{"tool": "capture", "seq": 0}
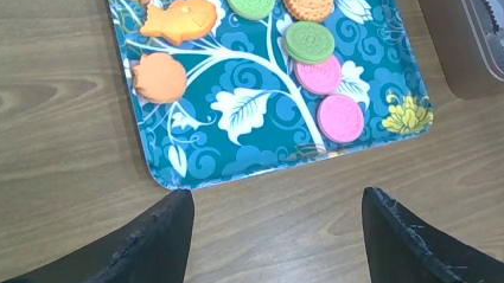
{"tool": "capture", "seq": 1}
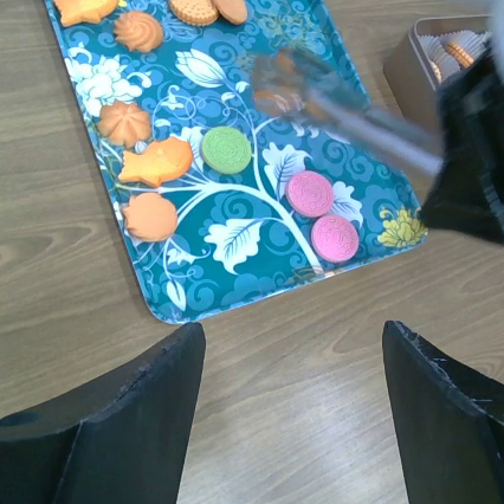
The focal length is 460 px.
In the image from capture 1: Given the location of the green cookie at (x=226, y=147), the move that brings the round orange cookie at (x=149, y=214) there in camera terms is 5.0cm to the right, 6.5cm up and 5.1cm forward.
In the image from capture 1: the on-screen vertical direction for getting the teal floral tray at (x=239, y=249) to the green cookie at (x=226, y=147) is up
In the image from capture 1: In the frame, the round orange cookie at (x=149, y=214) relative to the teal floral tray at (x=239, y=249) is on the left.
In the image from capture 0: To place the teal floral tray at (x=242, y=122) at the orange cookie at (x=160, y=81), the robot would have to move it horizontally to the left in the image.
